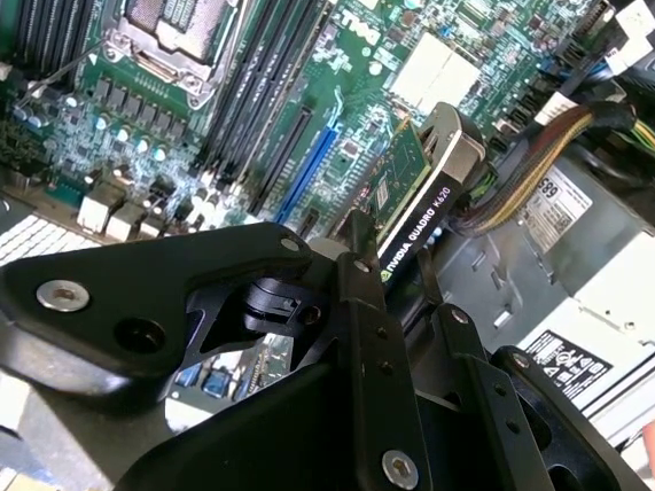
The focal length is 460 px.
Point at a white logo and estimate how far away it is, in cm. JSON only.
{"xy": [350, 20], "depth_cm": 28.1}
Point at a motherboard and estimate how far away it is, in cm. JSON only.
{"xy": [166, 112], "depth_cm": 30.8}
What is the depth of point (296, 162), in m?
0.33
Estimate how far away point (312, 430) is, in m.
0.07
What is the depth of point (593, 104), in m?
0.25
